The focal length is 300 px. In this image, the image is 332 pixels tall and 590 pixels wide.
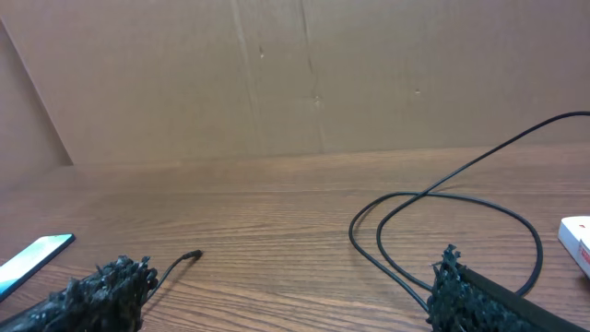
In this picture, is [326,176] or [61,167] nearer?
[326,176]

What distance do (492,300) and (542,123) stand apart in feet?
1.95

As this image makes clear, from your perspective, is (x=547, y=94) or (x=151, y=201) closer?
(x=547, y=94)

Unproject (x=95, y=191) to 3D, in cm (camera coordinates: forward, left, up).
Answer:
(70.9, 47.0, -6.4)

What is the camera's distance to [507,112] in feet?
1.71

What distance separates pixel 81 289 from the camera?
0.07m

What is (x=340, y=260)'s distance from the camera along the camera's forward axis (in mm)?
358

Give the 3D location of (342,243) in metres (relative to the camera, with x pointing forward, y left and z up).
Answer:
(0.385, -0.064, -0.101)

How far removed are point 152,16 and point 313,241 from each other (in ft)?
1.94

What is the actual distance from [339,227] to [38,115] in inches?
38.69

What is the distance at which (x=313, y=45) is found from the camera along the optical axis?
0.57 meters

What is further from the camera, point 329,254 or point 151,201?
point 151,201

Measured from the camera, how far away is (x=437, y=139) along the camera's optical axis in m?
0.57

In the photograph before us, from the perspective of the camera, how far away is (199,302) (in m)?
0.34

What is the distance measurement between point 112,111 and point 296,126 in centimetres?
51.4

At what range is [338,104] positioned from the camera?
604mm

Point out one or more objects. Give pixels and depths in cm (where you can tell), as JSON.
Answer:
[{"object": "brown cardboard wall", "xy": [304, 75], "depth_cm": 60.0}, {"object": "cable", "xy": [462, 197]}]

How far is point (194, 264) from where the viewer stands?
40.2cm
